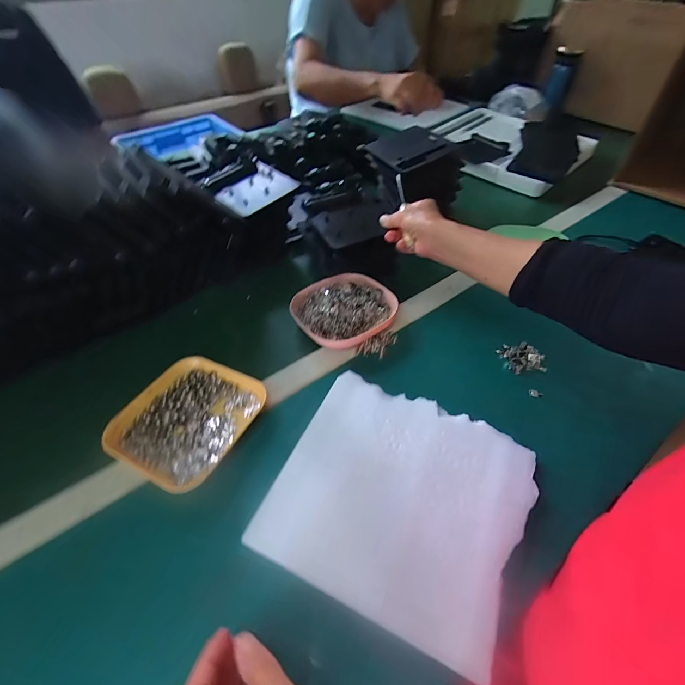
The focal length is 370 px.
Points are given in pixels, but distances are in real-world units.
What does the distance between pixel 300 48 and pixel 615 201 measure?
82.0 cm

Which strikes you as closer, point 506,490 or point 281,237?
point 506,490

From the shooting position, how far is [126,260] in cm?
46.1

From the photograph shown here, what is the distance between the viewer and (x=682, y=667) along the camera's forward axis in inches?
7.28

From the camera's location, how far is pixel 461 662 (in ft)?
0.915

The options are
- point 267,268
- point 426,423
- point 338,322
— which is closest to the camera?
point 426,423

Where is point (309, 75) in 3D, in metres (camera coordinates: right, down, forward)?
(-0.086, -0.681, 0.934)

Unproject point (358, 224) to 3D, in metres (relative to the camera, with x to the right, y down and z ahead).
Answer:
(0.025, -0.183, 0.567)

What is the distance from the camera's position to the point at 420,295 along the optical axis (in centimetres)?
56.5

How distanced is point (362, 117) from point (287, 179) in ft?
1.973

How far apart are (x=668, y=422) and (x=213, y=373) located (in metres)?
0.537

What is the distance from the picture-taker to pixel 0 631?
0.307m

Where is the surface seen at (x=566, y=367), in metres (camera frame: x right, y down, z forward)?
(0.292, 0.032, 0.477)

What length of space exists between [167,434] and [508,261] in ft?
1.399

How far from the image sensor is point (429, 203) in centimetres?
51.6

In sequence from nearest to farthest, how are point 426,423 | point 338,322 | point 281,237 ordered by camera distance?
point 426,423
point 338,322
point 281,237

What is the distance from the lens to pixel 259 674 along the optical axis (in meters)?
0.234

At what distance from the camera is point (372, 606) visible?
0.303 metres

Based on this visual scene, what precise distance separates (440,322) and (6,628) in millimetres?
546

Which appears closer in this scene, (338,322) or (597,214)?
(338,322)

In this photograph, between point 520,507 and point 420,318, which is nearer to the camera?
point 520,507

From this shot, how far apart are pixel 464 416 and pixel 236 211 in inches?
17.17

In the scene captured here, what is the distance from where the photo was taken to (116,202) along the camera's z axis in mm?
419
